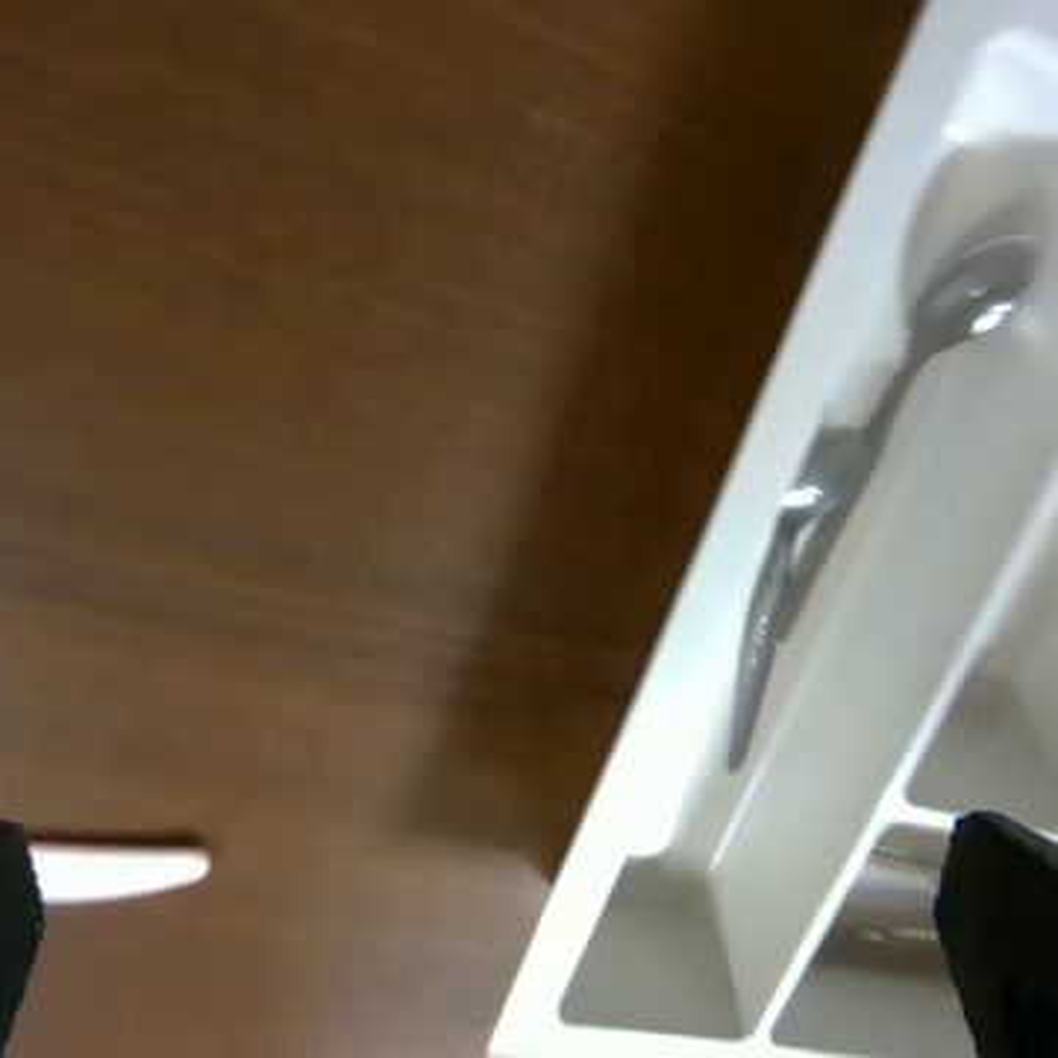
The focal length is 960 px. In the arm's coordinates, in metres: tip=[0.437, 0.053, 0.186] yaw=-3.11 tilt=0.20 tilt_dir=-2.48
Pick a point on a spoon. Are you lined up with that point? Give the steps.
Spoon: pixel (974, 292)
Spot straight below the gripper: (386, 428)
Offset right in the picture: about 0.164 m
Offset up in the picture: about 0.039 m
Picture right, in the arm's axes = (cos(yaw), sin(yaw)) = (cos(-3.11), sin(-3.11)) = (-1.000, -0.032)
Picture up, in the arm's axes = (-sin(yaw), cos(yaw)) = (0.032, -1.000)
Move = offset right * picture right + offset up * picture up = 0.164 * (-1.000, -0.032) + 0.039 * (0.032, -1.000) = (-0.163, -0.044) m
Target = tip + move = (0.437, 0.053) + (-0.163, -0.044) = (0.274, 0.009) m
Length of the move = sqrt((-0.163)^2 + (-0.044)^2) = 0.169 m
Lined up (within 0.02 m)? 0.169 >= 0.02, so no
